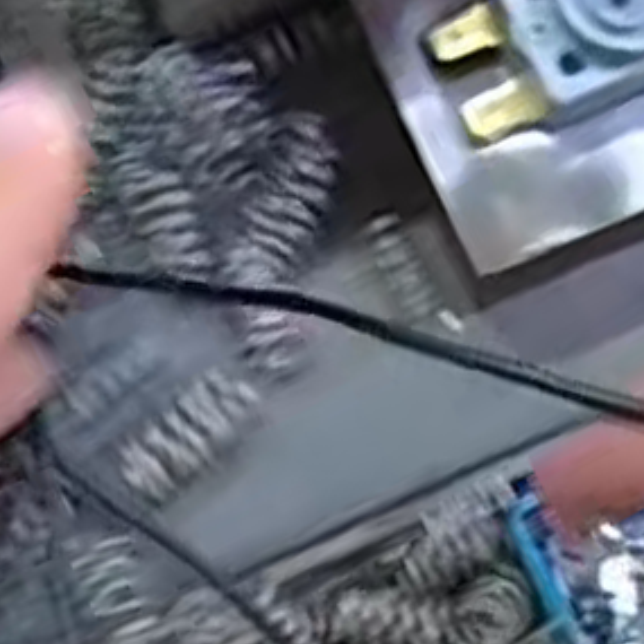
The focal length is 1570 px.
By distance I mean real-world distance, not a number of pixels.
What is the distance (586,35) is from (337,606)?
0.371 feet

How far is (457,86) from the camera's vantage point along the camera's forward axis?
0.270 meters

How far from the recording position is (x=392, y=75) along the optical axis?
0.891ft

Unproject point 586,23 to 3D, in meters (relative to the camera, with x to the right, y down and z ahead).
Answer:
(0.044, -0.049, 0.256)

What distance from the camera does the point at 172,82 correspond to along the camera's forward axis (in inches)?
11.26

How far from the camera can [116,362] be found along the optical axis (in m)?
0.284

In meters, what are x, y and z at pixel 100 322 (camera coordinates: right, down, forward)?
(-0.040, 0.000, 0.285)

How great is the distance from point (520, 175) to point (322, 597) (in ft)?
0.294

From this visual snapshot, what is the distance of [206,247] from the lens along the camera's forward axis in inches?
11.17

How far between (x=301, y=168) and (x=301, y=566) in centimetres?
7.2

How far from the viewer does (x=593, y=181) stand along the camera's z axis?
0.264 metres

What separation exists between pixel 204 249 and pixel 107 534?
5.3 cm

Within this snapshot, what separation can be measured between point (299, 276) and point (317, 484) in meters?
0.038

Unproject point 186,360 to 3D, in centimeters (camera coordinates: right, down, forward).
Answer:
(-2.5, 0.7, 28.5)

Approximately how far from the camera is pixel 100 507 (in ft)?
0.914

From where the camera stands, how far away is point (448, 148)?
0.268m

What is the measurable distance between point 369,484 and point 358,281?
3.7 cm

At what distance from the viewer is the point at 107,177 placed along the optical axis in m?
0.284
